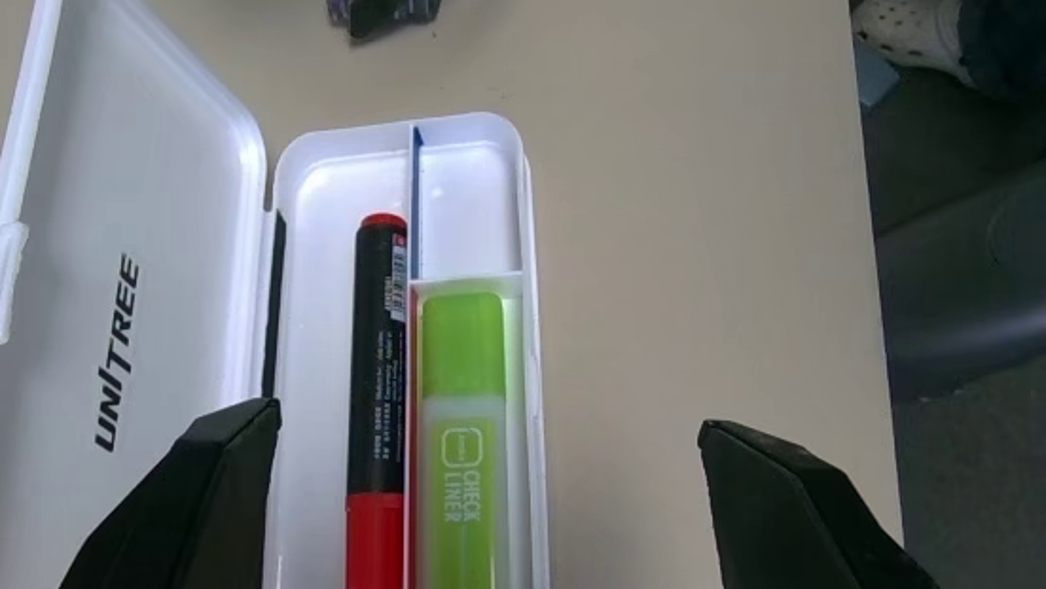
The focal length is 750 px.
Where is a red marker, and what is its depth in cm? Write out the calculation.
Pixel: (378, 328)
Edges: (350, 413), (405, 414)
Span in the image = √((405 − 350)² + (414 − 413)²) = 55 px
Real span ≈ 1.7 cm
Distance = focal length × real span ÷ span in the image = 750 × 1.7 ÷ 55 = 23.2 cm
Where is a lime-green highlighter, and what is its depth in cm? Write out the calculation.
Pixel: (463, 381)
Edges: (422, 481), (505, 480)
Span in the image = √((505 − 422)² + (481 − 480)²) = 83 px
Real span ≈ 2.4 cm
Distance = focal length × real span ÷ span in the image = 750 × 2.4 ÷ 83 = 21.7 cm
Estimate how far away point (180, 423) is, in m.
0.213
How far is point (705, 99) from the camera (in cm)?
25.1
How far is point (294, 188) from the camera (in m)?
0.262
